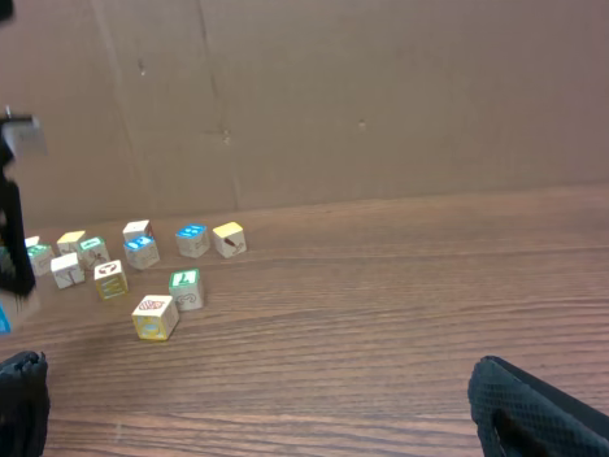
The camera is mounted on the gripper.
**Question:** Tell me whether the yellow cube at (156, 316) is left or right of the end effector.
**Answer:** Left.

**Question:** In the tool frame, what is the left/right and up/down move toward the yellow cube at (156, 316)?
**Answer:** 10.6 cm to the left and 17.0 cm down.

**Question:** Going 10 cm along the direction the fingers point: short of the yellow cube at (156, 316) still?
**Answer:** Yes.

